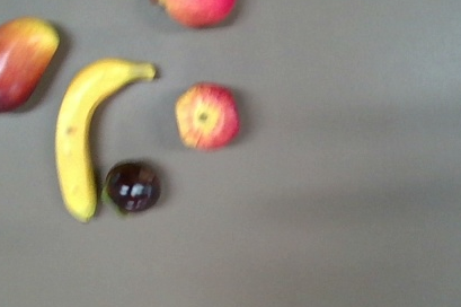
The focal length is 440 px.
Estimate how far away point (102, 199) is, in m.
0.525
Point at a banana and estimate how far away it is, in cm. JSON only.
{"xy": [81, 131], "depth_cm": 47.4}
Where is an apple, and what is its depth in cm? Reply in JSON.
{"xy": [207, 115], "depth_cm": 43.8}
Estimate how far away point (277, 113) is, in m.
0.497
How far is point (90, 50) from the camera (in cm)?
48.9
